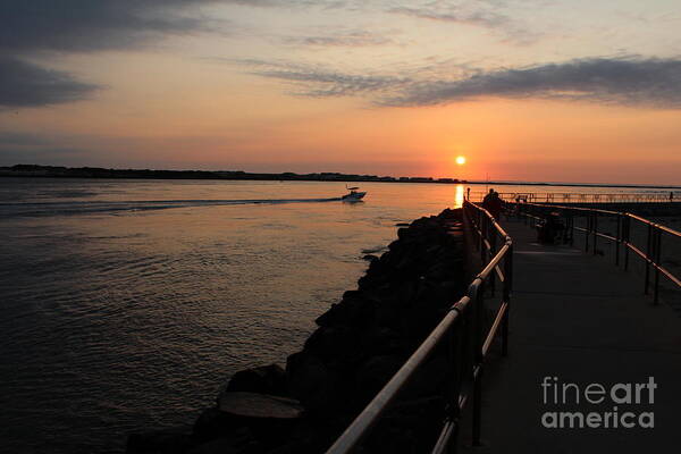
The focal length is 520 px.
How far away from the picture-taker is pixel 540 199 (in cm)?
5322

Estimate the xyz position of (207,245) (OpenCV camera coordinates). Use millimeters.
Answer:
(-6721, 944, 26172)

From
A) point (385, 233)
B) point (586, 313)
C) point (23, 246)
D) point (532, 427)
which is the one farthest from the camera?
point (385, 233)

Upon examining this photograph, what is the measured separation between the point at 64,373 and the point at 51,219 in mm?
35081

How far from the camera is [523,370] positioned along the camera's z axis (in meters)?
4.63

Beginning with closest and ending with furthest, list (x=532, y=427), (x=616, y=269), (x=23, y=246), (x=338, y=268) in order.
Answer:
(x=532, y=427) < (x=616, y=269) < (x=338, y=268) < (x=23, y=246)

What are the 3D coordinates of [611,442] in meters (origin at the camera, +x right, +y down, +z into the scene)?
(1.79, 1.43, 3.44)

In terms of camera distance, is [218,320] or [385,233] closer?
[218,320]

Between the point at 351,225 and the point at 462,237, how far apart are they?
23574 millimetres

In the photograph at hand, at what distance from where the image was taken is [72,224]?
118ft

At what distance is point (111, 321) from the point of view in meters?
12.1

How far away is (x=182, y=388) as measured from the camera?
845 centimetres

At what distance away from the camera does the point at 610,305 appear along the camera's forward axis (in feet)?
22.9

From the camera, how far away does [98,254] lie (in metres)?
22.3

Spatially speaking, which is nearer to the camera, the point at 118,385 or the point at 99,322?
the point at 118,385

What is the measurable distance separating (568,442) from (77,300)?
13734 mm

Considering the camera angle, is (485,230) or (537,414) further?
(485,230)

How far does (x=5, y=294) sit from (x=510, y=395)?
14.9 meters

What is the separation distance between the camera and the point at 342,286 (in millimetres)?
17000

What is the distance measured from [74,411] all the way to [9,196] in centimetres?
7450

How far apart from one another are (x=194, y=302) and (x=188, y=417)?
269 inches

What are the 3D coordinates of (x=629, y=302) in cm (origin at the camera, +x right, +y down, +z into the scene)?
(400, 104, 718)

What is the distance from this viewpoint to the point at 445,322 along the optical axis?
7.36 feet
